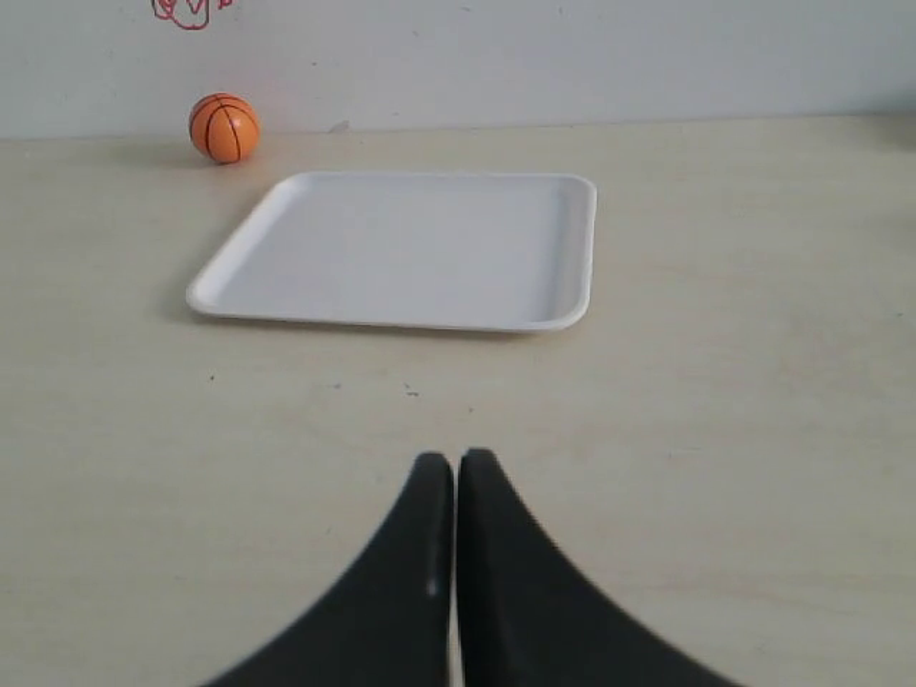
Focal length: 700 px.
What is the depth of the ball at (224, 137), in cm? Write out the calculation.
Actual size ≈ 6.1 cm
Endpoints: (224, 93), (224, 163)
Size in pixels = 163 - 93 = 70 px
Depth = focal length · actual size / size in pixels = 700 · 6.1 / 70 = 61.0 cm
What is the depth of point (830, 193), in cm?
51.6
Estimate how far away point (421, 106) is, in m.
0.664
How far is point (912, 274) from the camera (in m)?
0.432
